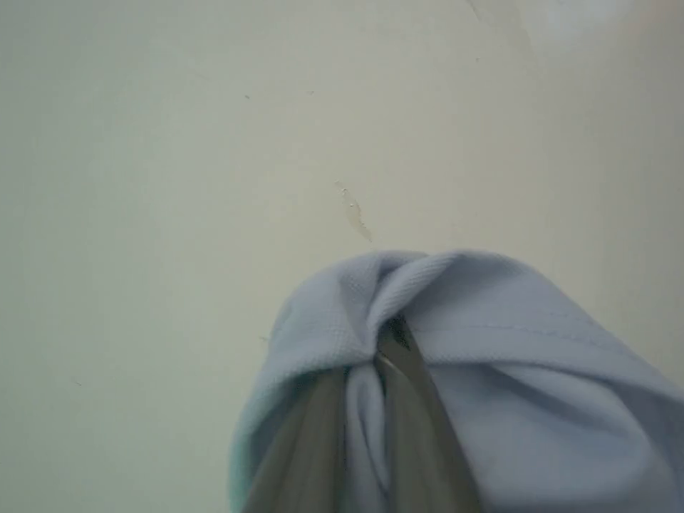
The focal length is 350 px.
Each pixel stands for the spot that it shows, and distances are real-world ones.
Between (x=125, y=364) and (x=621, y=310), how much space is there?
0.606 m

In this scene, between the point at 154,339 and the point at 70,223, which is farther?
the point at 154,339

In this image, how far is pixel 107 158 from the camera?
294 mm

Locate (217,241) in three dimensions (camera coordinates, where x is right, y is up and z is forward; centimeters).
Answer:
(-10.3, 1.2, 30.3)

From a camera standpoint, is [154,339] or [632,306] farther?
[632,306]

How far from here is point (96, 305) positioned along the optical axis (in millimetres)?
349

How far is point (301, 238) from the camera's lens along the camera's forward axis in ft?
0.985

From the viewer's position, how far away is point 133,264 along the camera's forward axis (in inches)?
12.62

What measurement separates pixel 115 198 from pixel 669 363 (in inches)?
26.86

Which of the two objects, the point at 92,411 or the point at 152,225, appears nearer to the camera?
the point at 152,225

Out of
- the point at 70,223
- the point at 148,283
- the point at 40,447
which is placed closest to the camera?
the point at 70,223

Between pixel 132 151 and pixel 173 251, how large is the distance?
8.7 cm

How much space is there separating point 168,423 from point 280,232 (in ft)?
0.830

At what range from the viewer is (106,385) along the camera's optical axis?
1.245 feet

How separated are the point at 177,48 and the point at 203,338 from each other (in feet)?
0.903

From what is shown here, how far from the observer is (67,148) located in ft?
0.955

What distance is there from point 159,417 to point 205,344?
9.2 centimetres

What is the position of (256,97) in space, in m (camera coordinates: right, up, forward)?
(-0.076, 0.140, 0.313)

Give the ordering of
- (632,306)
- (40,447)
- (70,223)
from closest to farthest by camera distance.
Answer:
(70,223) → (40,447) → (632,306)

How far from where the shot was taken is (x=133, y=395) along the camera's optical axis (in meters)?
0.384

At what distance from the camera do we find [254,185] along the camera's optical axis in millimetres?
302

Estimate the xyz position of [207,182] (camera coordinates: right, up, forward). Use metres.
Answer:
(-0.111, 0.061, 0.300)

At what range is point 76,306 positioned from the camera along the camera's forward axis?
344 millimetres
